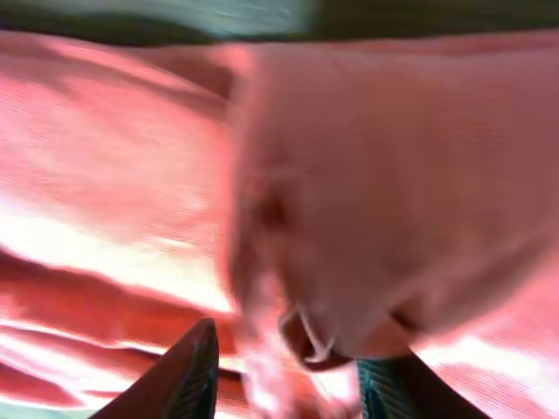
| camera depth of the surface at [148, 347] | 13.1 centimetres |
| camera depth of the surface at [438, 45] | 8.9 centimetres |
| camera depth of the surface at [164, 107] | 9.9 centimetres |
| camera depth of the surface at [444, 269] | 10.4 centimetres |
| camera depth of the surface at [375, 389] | 7.8 centimetres |
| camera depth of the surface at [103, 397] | 15.5 centimetres |
